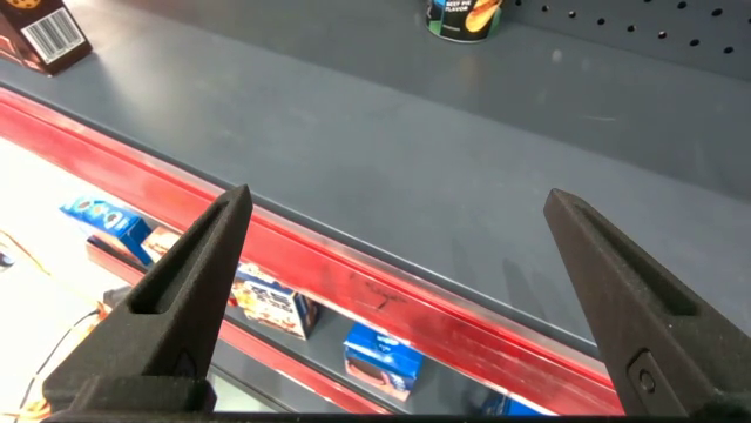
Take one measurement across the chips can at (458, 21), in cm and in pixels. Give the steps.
Actual size ~ 6.2 cm
Edges: (426, 21), (492, 21)
Size in the image = 492 - 426 = 66 px
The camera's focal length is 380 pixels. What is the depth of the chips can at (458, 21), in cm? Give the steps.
Distance = focal length * actual size / size in the image = 380 * 6.2 / 66 = 35.7 cm
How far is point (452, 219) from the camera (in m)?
0.246
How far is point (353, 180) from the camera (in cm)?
26.0
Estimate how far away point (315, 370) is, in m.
0.594
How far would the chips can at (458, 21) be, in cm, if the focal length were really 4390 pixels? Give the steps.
Distance = focal length * actual size / size in the image = 4390 * 6.2 / 66 = 412.4 cm
